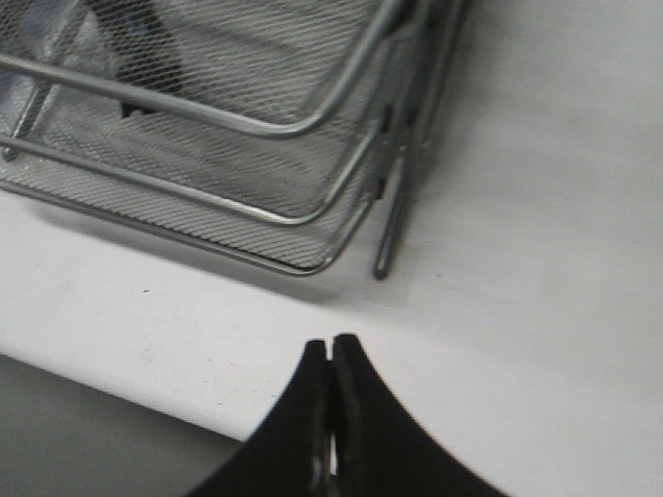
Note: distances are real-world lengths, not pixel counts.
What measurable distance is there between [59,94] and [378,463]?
1.281 feet

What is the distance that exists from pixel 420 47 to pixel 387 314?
0.155 m

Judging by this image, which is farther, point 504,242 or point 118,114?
point 118,114

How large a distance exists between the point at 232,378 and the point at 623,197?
10.56 inches

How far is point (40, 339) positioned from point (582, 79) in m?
0.398

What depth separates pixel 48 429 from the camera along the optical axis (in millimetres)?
1043

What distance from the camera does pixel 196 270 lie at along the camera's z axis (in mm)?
329

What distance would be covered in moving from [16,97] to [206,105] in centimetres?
27.3

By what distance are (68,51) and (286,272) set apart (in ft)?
0.776

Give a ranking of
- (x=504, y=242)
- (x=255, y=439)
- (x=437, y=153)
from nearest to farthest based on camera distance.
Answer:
(x=255, y=439), (x=504, y=242), (x=437, y=153)

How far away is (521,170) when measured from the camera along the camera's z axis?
13.41 inches

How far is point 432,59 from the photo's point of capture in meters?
0.243

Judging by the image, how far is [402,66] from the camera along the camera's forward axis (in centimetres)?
21.7

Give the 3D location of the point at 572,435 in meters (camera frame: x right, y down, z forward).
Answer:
(0.131, 0.101, 0.284)

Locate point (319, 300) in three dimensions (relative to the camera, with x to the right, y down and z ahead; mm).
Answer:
(-7, 32, 318)

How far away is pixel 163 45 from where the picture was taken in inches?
9.16

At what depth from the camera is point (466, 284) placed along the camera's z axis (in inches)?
12.44

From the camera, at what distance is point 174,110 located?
0.605 ft

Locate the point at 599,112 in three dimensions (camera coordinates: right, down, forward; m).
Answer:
(0.183, -0.093, 0.352)

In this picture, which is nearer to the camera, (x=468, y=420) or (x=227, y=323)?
(x=468, y=420)

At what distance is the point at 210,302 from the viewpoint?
12.65 inches

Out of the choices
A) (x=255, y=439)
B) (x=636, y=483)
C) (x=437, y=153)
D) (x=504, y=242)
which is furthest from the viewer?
(x=437, y=153)

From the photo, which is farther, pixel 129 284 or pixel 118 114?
pixel 118 114
